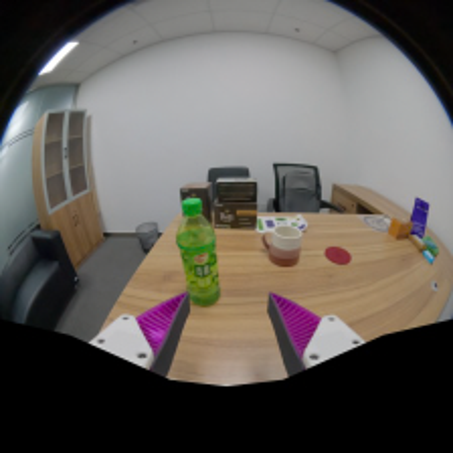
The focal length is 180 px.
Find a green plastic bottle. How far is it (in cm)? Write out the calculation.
Pixel: (197, 255)
Opposite edges: (181, 253), (216, 251)
Span in pixels = √((216 - 181)² + (253 - 251)²) = 35 px
Actual span ≈ 5.5 cm
Depth = focal length × actual span / span in pixels = 180 × 5.5 / 35 = 28.3 cm
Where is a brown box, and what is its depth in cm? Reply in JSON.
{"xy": [235, 203], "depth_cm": 56.9}
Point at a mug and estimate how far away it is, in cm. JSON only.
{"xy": [286, 243], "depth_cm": 39.2}
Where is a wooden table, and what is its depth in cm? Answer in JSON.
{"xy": [304, 284], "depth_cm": 35.2}
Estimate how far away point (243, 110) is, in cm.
142.9
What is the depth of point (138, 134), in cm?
154.4
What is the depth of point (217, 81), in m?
1.295
